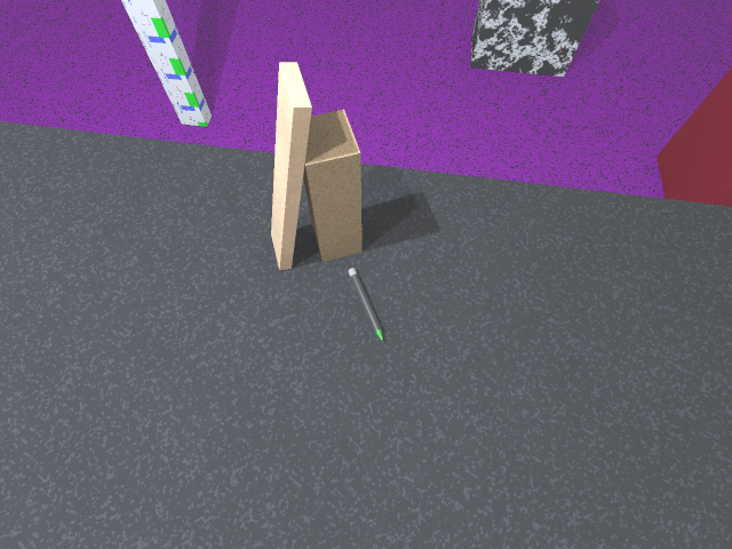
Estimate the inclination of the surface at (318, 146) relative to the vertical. 90 deg
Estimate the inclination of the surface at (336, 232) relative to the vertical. 0 deg
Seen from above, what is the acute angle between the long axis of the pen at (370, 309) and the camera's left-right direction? 68 deg
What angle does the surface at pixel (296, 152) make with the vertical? 0 deg
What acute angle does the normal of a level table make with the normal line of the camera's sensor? 27 deg
